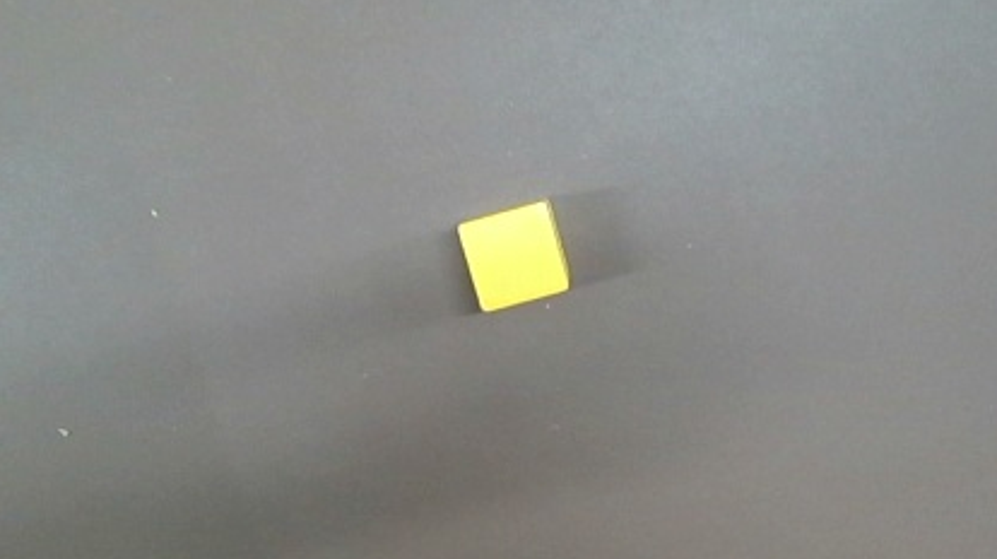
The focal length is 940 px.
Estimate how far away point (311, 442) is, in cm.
57.7
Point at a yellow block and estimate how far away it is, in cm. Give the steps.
Position in the image: (514, 251)
Opposite edges: (471, 269), (559, 244)
Span in the image = √((559 - 471)² + (269 - 244)²) = 91 px
True span ≈ 5.0 cm
Depth = focal length · true span / span in the image = 940 · 5.0 / 91 = 51.6 cm
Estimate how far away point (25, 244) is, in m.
0.549
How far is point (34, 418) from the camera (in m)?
0.574
